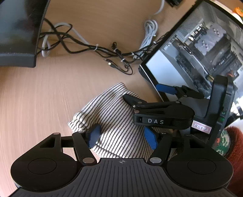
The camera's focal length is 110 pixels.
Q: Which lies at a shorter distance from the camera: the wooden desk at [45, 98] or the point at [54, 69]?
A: the wooden desk at [45, 98]
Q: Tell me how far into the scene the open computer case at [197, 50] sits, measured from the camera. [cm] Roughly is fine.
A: 28 cm
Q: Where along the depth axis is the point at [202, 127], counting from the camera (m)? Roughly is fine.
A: 0.12 m
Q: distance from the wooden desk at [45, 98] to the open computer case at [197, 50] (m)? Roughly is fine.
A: 0.42 m
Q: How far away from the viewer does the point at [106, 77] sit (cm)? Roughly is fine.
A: 30 cm
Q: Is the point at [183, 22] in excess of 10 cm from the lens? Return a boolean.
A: true
